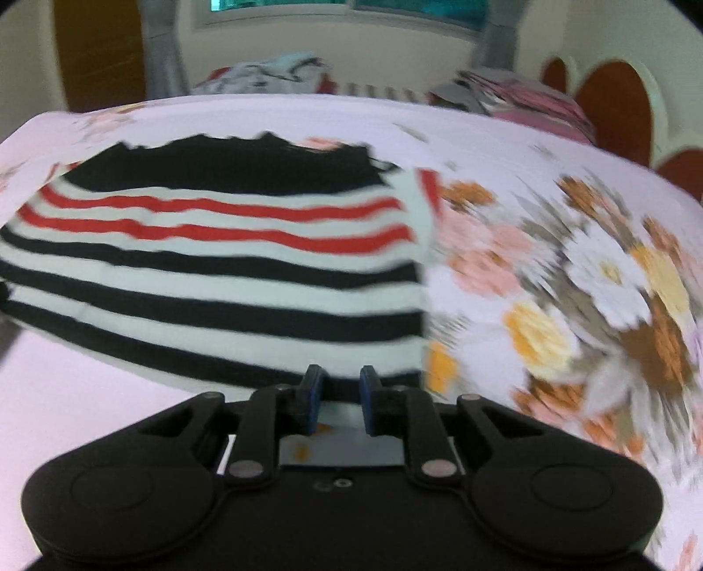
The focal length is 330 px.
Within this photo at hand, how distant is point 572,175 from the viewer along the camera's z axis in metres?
0.38

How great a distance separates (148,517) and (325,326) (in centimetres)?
15.3

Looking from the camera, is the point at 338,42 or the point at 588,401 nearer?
the point at 588,401

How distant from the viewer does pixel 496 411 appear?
79 mm

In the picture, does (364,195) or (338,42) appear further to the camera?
(338,42)

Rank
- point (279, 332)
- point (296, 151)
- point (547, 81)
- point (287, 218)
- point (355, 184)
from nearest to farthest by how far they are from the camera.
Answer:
point (279, 332) → point (287, 218) → point (355, 184) → point (296, 151) → point (547, 81)

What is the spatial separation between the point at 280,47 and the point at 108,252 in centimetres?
180.0

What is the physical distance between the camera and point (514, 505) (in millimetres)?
42

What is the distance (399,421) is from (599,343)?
0.705 ft

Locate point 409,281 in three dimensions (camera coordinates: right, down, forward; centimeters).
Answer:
(4.1, -1.2, 20.8)

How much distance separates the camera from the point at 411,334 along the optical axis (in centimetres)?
18.5

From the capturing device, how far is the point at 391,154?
35.1 centimetres

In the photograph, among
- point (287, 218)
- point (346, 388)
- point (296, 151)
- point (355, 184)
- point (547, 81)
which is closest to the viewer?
point (346, 388)

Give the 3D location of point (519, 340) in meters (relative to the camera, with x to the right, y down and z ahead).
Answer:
(0.119, 0.028, 0.201)

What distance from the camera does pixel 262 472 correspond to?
0.179 feet

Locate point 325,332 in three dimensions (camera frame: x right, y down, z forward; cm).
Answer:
(-1.2, 1.9, 18.5)

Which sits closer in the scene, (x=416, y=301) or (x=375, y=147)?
(x=416, y=301)

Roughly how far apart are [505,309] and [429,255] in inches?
2.79

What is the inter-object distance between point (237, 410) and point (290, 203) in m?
0.21

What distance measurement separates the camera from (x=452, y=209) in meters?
0.29

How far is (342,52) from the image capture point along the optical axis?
1413 mm

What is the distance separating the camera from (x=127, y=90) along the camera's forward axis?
4.667 feet

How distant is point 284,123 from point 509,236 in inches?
12.50
